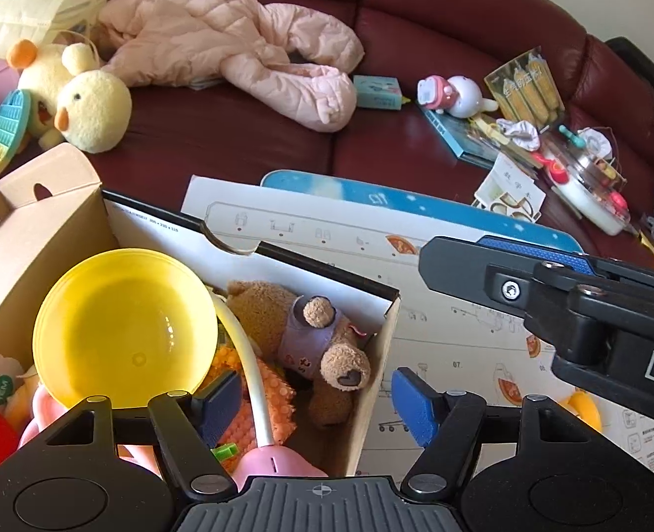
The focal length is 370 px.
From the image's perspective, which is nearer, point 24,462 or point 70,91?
point 24,462

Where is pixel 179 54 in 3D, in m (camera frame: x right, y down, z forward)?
(-0.246, -0.361, 0.516)

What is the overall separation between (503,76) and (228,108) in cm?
72.8

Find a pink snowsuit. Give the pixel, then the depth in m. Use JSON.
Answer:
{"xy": [230, 46], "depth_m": 0.578}

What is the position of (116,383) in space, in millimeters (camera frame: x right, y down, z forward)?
(-113, 62, 168)

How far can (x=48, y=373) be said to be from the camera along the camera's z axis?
0.470 ft

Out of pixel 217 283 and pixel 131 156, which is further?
pixel 131 156

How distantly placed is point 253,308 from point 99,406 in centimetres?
13.8

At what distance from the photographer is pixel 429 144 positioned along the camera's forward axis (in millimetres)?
703

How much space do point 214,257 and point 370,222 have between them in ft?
0.807

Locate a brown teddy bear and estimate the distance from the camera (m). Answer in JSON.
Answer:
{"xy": [304, 338], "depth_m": 0.219}

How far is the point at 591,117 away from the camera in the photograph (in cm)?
91.4

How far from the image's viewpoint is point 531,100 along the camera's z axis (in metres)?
0.849

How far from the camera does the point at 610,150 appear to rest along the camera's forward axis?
0.814m

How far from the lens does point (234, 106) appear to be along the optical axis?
577 millimetres

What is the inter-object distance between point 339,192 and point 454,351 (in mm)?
238

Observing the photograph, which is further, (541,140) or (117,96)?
(541,140)

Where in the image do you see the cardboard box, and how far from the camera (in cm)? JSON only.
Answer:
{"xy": [57, 229], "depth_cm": 20.0}

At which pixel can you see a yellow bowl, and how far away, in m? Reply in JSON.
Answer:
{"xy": [126, 328], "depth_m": 0.185}

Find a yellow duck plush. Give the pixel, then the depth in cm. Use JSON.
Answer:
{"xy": [91, 110], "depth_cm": 34.8}

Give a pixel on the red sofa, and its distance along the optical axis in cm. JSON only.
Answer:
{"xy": [230, 150], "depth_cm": 49.7}

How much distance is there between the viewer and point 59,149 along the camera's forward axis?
0.729 ft

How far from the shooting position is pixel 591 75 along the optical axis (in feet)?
2.743
